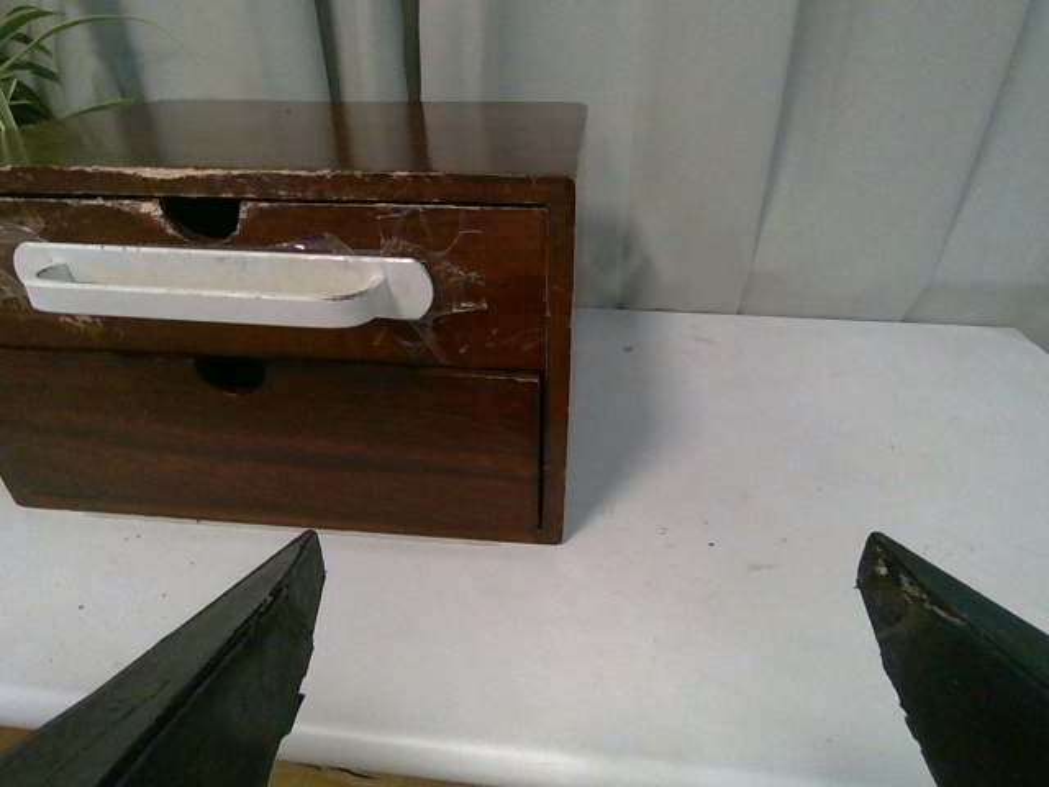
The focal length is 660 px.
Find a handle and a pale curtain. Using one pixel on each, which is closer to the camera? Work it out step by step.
Handle: pixel (223, 284), depth ≈ 29.9 cm
Pale curtain: pixel (789, 148), depth ≈ 54.6 cm
Depths: 29.9 < 54.6
Answer: handle
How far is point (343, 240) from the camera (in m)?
0.295
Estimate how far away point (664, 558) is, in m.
0.375
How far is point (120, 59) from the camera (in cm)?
57.8
